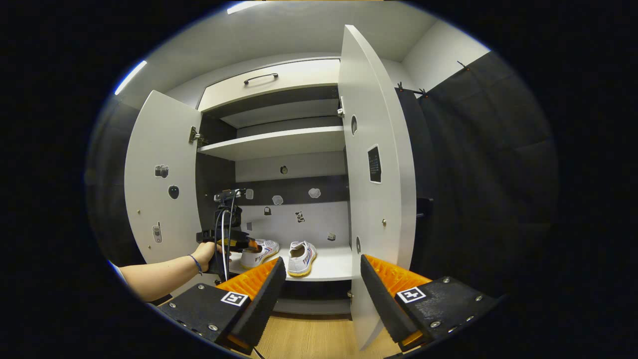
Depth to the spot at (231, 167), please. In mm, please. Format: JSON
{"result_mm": 655}

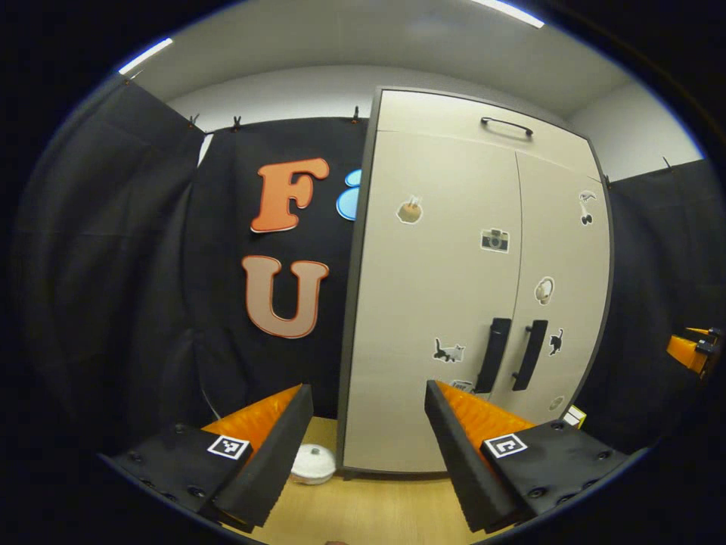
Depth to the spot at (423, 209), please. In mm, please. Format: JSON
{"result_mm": 364}

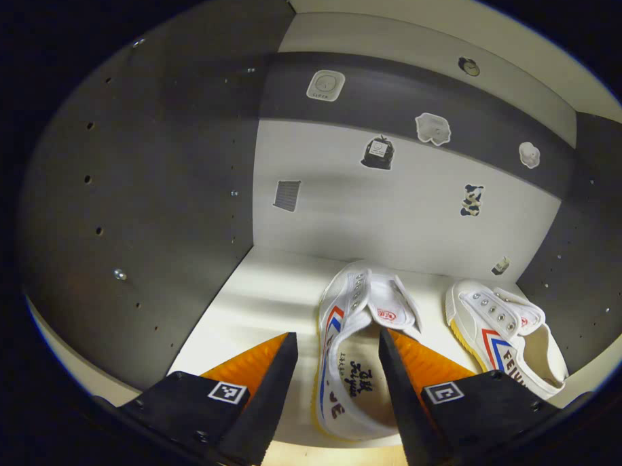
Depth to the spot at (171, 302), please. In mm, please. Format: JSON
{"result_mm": 147}

